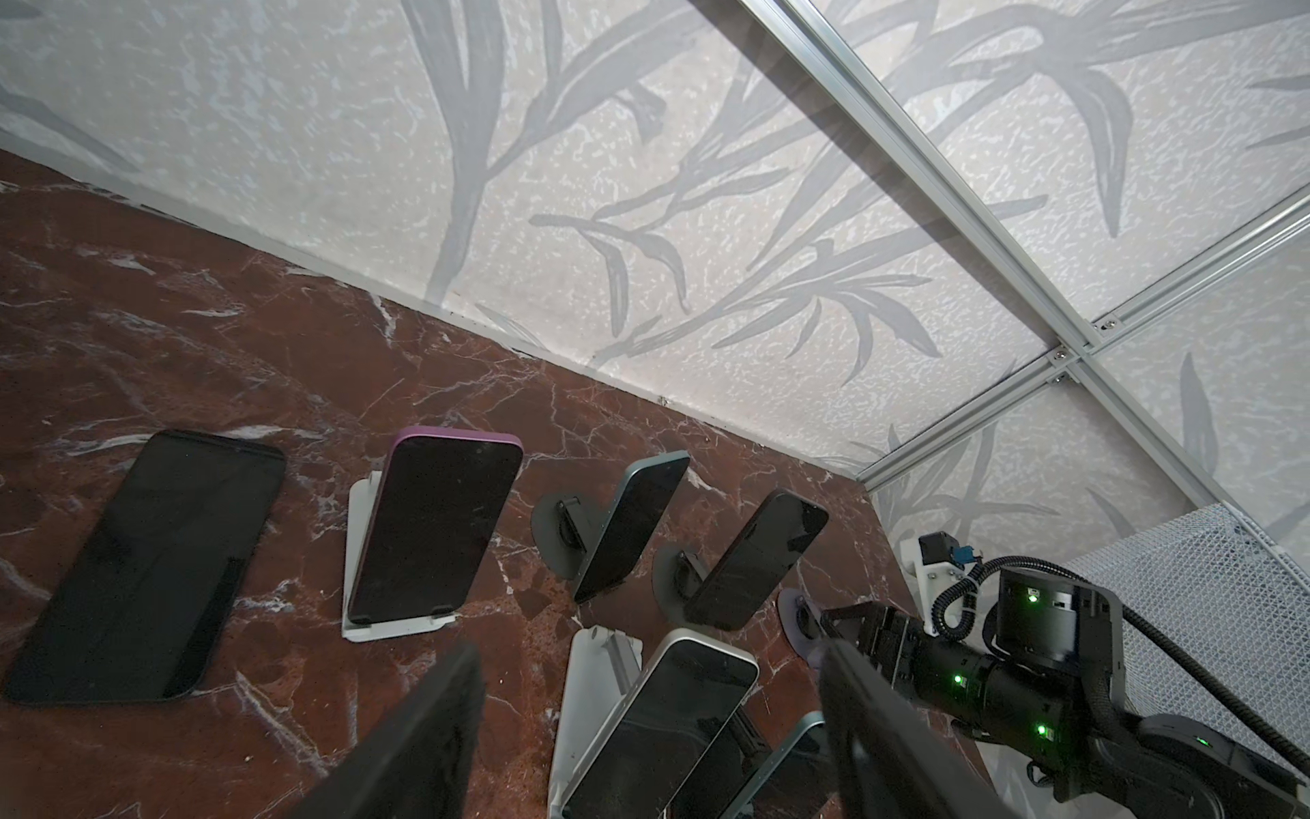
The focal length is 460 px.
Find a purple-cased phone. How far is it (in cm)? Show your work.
Pixel: (435, 527)
Endpoints: (371, 511), (488, 544)
Size in pixels = √((488 − 371)² + (544 − 511)²) = 122 px
Physical size ≈ 7.3 cm
Distance = focal length × physical size / size in pixels = 460 × 7.3 / 122 = 27.5 cm
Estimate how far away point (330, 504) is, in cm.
33.5
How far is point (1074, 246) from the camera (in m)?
0.573
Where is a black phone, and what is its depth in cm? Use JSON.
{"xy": [149, 560], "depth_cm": 26.0}
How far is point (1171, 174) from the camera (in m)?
0.517
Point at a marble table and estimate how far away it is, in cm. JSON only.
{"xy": [212, 319], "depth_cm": 35.8}
